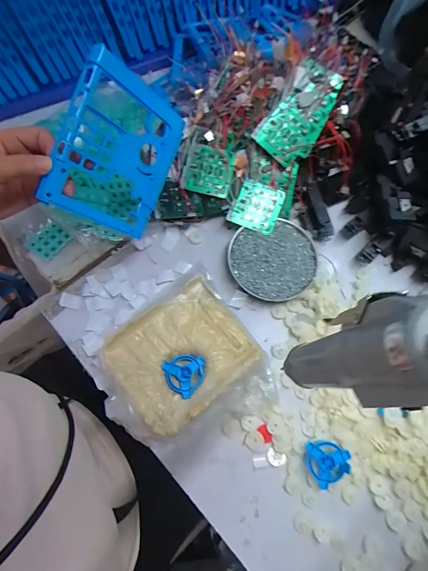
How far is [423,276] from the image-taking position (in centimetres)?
48.7

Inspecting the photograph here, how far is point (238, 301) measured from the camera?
47.8 cm

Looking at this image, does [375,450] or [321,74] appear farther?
[321,74]

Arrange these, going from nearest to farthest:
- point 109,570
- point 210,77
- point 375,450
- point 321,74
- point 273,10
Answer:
point 109,570 < point 375,450 < point 321,74 < point 210,77 < point 273,10

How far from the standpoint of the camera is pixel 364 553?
38.0cm

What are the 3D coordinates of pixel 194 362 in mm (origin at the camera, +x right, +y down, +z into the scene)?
(-28, 105, 431)

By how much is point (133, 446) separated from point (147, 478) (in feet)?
0.223

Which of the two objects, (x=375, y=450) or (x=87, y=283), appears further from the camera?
(x=87, y=283)

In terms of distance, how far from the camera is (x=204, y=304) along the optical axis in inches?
17.78

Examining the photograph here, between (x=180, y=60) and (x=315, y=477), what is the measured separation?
69.5 centimetres

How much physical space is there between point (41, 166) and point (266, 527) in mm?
481

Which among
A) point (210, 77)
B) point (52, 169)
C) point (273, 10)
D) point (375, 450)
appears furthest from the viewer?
point (273, 10)

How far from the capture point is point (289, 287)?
46.0cm

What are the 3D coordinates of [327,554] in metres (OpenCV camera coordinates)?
(0.137, 0.324, 0.377)

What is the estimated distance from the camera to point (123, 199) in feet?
1.601

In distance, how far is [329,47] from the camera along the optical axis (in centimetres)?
44.4

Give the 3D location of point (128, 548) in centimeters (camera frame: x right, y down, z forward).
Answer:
(-10.7, 33.0, 39.3)

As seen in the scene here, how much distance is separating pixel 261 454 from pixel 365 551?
0.535ft

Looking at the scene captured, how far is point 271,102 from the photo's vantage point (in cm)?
49.0

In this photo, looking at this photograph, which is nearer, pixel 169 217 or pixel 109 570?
pixel 109 570

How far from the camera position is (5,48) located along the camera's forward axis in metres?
0.485

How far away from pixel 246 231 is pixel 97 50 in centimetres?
28.8

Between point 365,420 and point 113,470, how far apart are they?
13.42 inches
